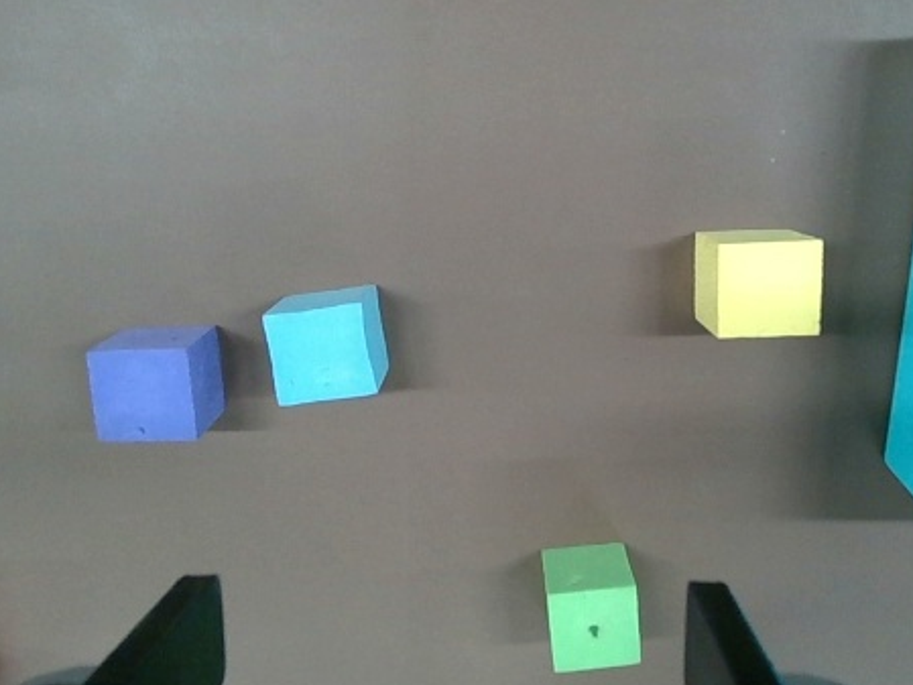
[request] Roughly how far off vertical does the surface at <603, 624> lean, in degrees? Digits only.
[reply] 88
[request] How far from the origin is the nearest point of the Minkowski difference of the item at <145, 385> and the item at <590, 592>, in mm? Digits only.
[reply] 244
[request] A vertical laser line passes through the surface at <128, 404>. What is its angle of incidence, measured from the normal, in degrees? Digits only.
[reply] 3
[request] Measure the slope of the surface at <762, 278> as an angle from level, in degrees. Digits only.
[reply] 2
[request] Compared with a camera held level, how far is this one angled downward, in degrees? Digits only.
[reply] 75
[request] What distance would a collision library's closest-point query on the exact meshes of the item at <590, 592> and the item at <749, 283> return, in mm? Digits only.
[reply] 172
